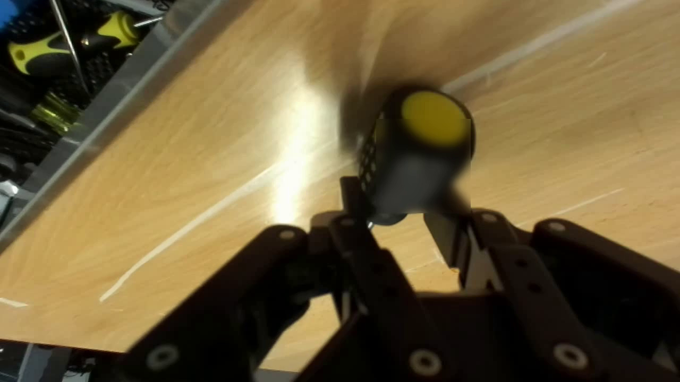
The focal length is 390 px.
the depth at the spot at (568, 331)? 2.8 inches.
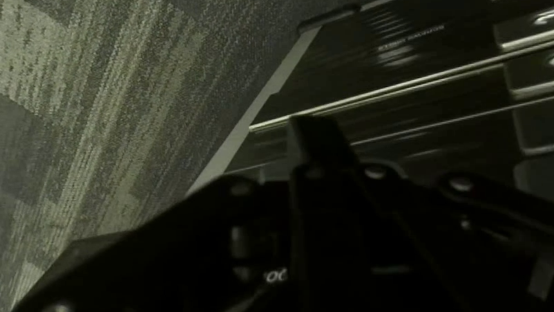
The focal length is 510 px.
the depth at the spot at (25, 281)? 71.9 inches.
